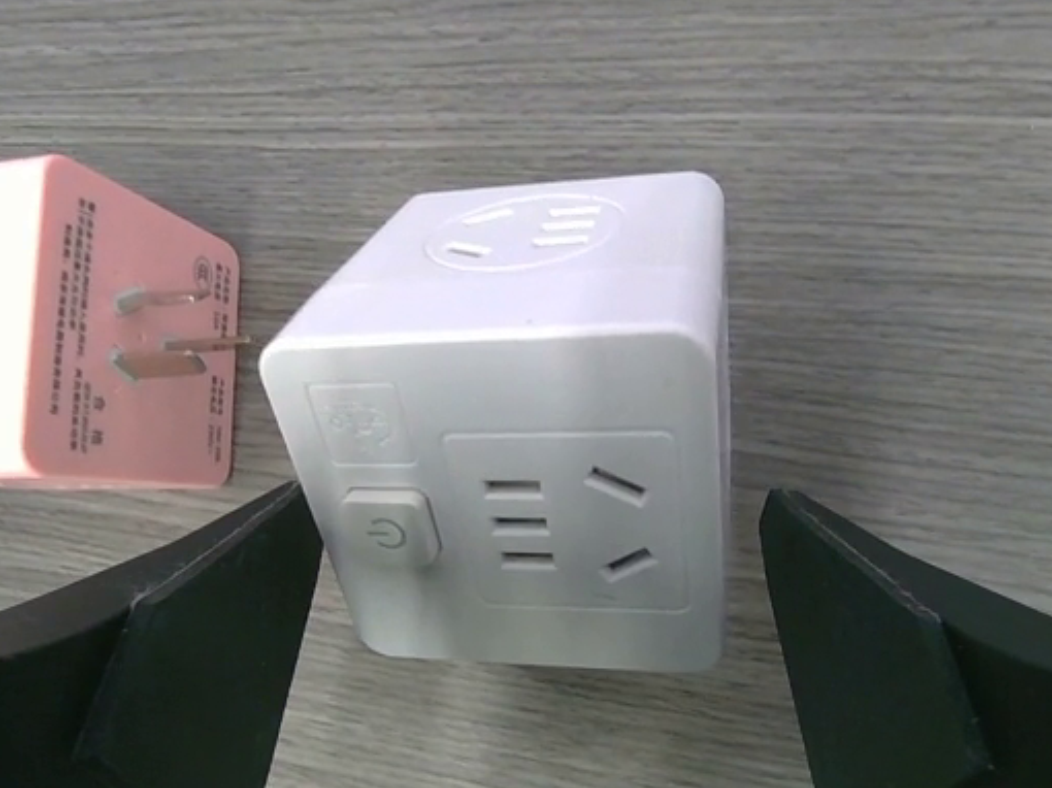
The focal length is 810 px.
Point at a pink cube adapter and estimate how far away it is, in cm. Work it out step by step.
Position in the image: (36, 333)
Opposite edges: (66, 157), (66, 485)
Size in pixels = 485 - 157 = 328 px
True size ≈ 6.0 cm
Depth = focal length * true size / size in pixels = 810 * 6.0 / 328 = 14.8 cm
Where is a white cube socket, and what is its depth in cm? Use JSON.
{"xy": [531, 477], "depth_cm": 10.4}
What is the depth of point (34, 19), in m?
0.223
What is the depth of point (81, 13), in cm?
21.9
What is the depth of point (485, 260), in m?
0.113
